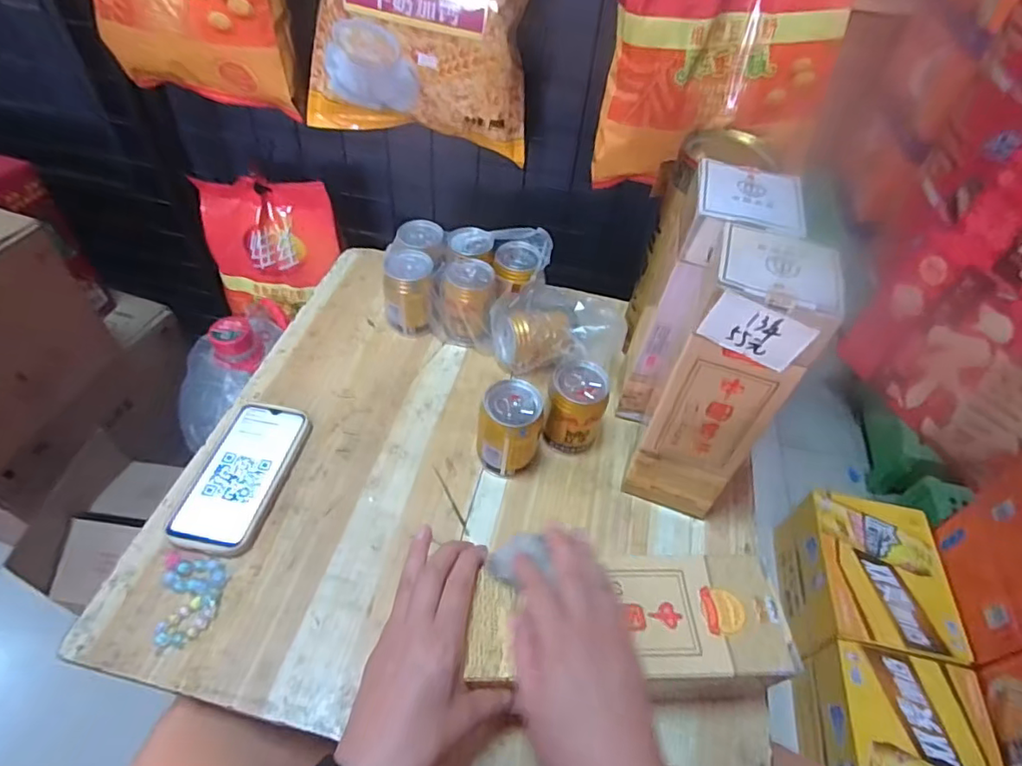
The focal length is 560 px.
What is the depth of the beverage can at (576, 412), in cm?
60.7
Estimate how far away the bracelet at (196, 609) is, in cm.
49.2
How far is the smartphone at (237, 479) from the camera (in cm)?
57.2
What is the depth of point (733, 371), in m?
0.469
